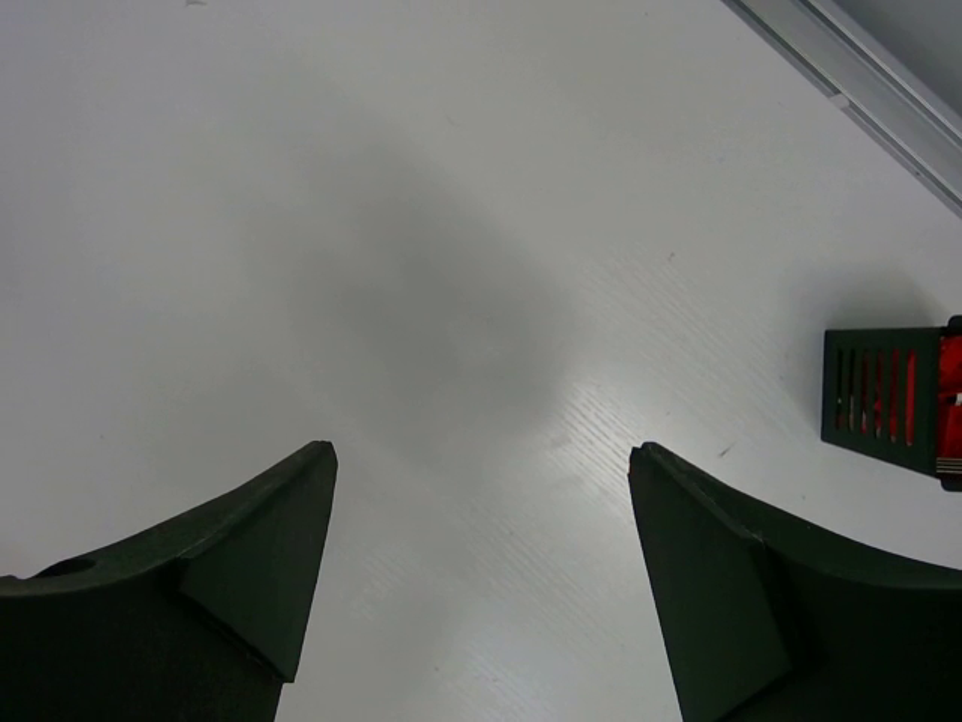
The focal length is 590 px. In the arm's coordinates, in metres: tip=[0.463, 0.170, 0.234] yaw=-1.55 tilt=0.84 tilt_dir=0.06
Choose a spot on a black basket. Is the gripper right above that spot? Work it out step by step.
Black basket: pixel (880, 379)
Spot straight below the gripper: (500, 393)
Error right in the image ≈ 0.214 m
Error up in the image ≈ 0.012 m
Image right, in the arm's axes = (cos(yaw), sin(yaw)) = (cos(-1.55), sin(-1.55)) = (0.021, -1.000)
Image up, in the arm's axes = (-sin(yaw), cos(yaw)) = (1.000, 0.021)
Move = error right × image right + error up × image up = 0.214 × (0.021, -1.000) + 0.012 × (1.000, 0.021) = (0.016, -0.214) m
New position = tip + move = (0.463, 0.170) + (0.016, -0.214) = (0.479, -0.044) m
Distance to move = √(0.016² + (-0.214)²) = 0.215 m
Lined up (within 0.02 m)? 0.215 ≥ 0.02, so no
